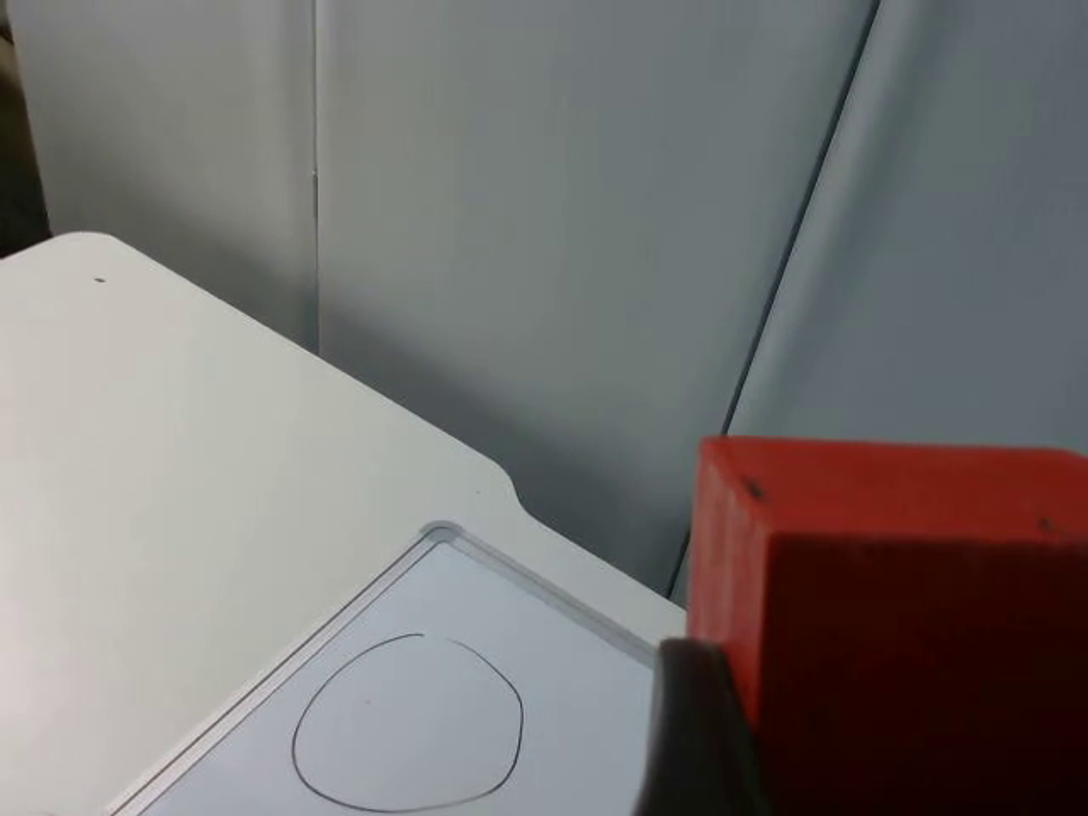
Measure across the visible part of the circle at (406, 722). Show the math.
Physical size ≈ 13.4 cm
Edges: (298, 722), (522, 722)
Size in pixels = 522 − 298 = 224 px
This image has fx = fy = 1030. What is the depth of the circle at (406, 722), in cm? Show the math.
Depth = focal length × physical size / size in pixels = 1030 × 13.4 / 224 = 61.6 cm
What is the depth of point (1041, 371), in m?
0.57
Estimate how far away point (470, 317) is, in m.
0.82
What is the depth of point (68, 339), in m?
0.85
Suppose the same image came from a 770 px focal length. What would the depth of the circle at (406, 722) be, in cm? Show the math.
Depth = focal length × physical size / size in pixels = 770 × 13.4 / 224 = 46.1 cm
